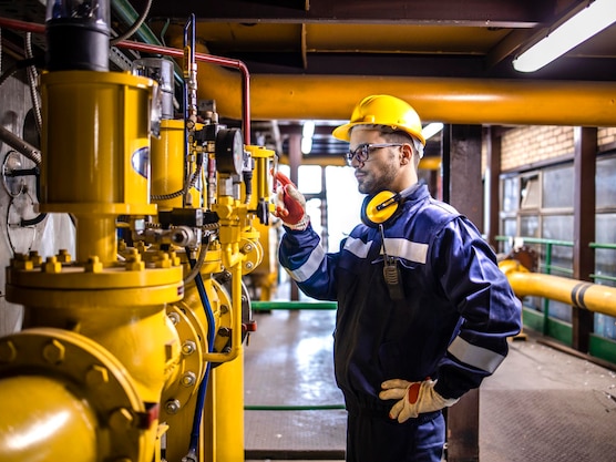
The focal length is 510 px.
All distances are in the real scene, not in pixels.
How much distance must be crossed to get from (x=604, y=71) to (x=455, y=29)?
1.09 meters

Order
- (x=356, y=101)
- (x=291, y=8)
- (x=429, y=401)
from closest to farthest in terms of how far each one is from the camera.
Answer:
1. (x=429, y=401)
2. (x=291, y=8)
3. (x=356, y=101)

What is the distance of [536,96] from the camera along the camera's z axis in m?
2.96

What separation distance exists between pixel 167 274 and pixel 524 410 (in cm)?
371

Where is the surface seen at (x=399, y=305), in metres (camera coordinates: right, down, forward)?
(0.33, 0.27, 1.84)

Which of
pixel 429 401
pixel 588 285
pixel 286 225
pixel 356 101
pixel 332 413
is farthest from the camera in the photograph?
pixel 588 285

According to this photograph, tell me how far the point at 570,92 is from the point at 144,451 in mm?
3006

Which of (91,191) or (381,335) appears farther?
(381,335)

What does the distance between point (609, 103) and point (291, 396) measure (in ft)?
10.4

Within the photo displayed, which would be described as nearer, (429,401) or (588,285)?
(429,401)

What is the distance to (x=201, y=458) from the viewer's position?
78.7 inches

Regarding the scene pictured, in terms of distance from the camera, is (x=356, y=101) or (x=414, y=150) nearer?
(x=414, y=150)

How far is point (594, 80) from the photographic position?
3158 millimetres

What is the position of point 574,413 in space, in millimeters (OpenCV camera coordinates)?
(2009, 1378, 3864)

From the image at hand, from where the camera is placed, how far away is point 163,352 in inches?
42.2

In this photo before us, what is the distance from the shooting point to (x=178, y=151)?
1.90 m

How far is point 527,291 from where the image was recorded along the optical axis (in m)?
5.96

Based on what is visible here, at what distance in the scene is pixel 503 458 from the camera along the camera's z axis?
324cm

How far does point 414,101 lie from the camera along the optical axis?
2.90 meters

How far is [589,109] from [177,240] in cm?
277

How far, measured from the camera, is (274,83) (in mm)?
2920

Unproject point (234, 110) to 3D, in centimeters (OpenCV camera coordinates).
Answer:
(-42, -69, 291)

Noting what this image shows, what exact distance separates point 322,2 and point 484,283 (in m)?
1.59
